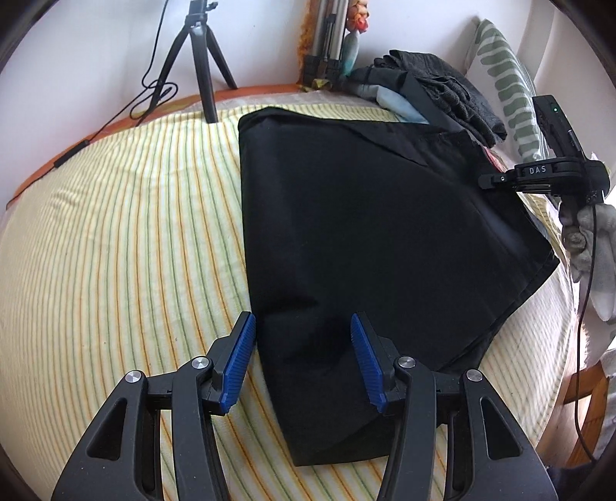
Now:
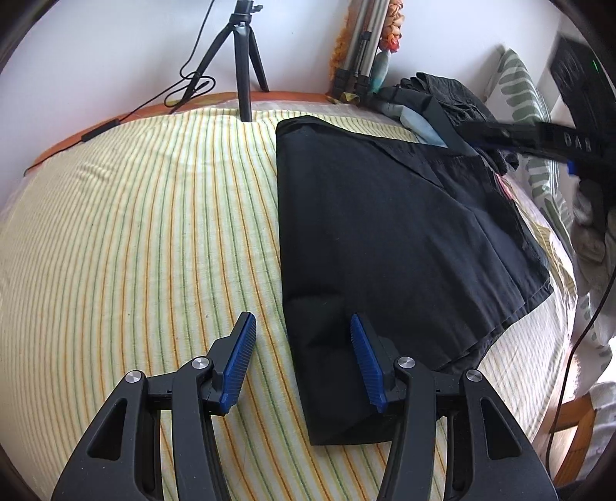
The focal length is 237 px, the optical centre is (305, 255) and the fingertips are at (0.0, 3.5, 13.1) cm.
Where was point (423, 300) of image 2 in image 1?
[418, 295]
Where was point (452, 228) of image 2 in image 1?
[442, 209]
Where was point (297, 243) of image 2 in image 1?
[264, 248]
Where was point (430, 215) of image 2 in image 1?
[416, 198]
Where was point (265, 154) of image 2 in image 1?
[230, 155]
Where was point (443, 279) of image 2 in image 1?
[437, 268]
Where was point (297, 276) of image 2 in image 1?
[266, 286]
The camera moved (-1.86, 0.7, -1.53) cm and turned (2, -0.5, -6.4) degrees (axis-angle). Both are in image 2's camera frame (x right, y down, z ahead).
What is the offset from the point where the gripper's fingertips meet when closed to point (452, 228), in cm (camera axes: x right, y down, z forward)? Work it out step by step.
Same point in image 1: (442, 209)
Lens distortion: too large to triangulate
Depth: about 19.2 cm
Right of the camera: about 13.9 cm
Down from the camera: about -2.6 cm
From the fingertips = (right, down, depth) - fingertips = (13.9, -2.6, 19.2) - (0.0, 3.5, 13.1) = (13.9, -6.1, 6.1) cm
Between the fingers? no
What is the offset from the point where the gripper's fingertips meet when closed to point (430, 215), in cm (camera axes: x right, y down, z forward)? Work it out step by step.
Same point in image 1: (416, 198)
Lens distortion: too large to triangulate
Depth: about 19.4 cm
Right of the camera: about 11.5 cm
Down from the camera: about -3.7 cm
From the fingertips = (right, down, depth) - fingertips = (11.5, -3.7, 19.4) - (0.0, 3.5, 13.1) = (11.5, -7.2, 6.3) cm
Between the fingers? no
